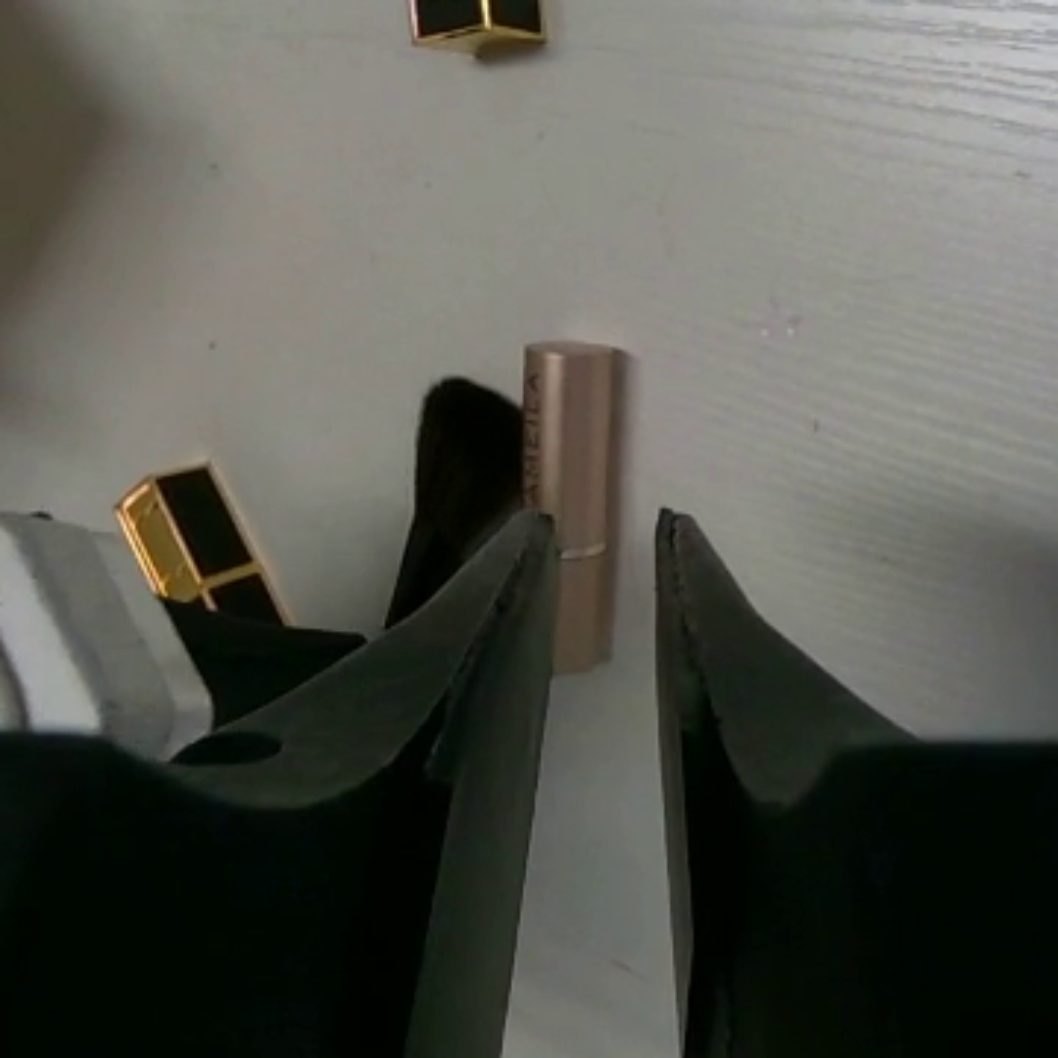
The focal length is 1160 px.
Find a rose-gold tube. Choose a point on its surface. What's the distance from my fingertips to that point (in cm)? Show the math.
Where the fingertips would meet: at (604, 536), depth ≈ 14.9 cm
Rose-gold tube: at (571, 377), depth ≈ 26.7 cm
Ahead = object depth - fingertip depth = 26.7 - 14.9 = 11.8 cm
Right of the fingertips ≈ -1.3 cm
Down from the fingertips ≈ -2.4 cm
Distance = √(ahead² + right² + down²) = √(11.8² + (-1.3)² + (-2.4)²) = 12.1 cm
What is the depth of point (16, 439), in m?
0.41
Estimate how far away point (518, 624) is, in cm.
10.4
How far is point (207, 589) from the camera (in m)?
0.34
